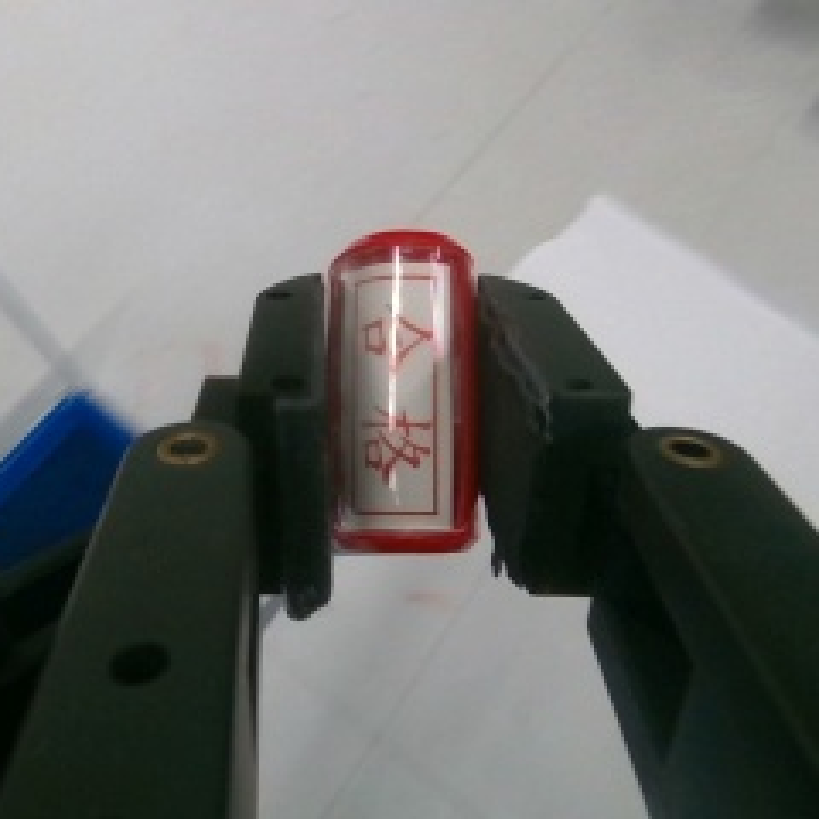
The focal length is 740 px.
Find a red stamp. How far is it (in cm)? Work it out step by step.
Location: (404, 397)
Opposite edges: (402, 233), (402, 551)
Size in pixels = 551 − 233 = 318 px
Physical size ≈ 4.6 cm
Depth = focal length × physical size / size in pixels = 740 × 4.6 / 318 = 10.7 cm
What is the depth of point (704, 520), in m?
0.069
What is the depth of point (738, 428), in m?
0.255
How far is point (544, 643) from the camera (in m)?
0.222
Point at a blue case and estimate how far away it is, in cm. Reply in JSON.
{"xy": [39, 482], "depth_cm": 21.4}
